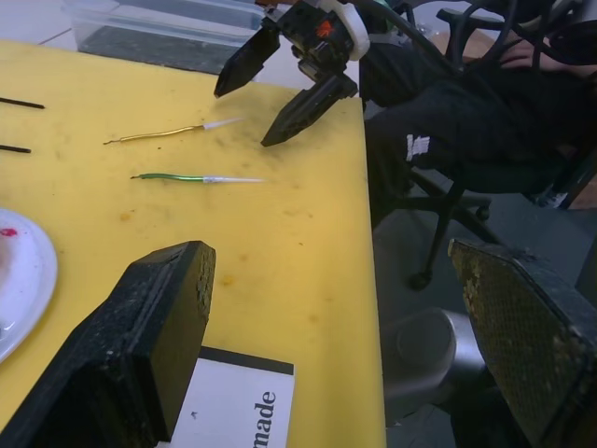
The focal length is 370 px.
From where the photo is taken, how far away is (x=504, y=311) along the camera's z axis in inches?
3.01

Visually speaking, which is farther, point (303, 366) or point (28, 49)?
point (28, 49)

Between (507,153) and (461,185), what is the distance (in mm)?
123

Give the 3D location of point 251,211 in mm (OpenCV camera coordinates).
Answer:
(-31, -8, 236)

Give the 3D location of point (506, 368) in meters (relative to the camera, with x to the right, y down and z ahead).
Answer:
(0.043, 0.030, 0.076)

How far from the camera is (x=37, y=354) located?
0.149 metres

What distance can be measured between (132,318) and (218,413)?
0.306ft

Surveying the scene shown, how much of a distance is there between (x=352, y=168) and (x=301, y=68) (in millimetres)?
95

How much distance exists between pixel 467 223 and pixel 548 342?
4.247 feet

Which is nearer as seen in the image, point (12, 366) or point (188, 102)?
point (12, 366)

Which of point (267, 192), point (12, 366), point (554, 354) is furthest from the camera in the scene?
point (267, 192)

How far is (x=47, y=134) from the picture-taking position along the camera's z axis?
26.0cm

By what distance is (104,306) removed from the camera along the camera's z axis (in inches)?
2.57

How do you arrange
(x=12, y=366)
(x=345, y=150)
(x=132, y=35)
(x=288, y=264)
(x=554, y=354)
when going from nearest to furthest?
(x=554, y=354)
(x=12, y=366)
(x=288, y=264)
(x=345, y=150)
(x=132, y=35)

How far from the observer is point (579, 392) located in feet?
0.199

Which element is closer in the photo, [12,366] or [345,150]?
[12,366]

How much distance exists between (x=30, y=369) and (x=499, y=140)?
931mm

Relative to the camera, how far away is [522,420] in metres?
0.070

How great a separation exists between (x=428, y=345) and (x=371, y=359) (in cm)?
19.7

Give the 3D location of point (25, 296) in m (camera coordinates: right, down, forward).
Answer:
(-0.118, 0.031, 0.157)

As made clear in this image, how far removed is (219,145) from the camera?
0.286m

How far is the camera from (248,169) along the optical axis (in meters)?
0.269

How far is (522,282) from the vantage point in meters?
0.071
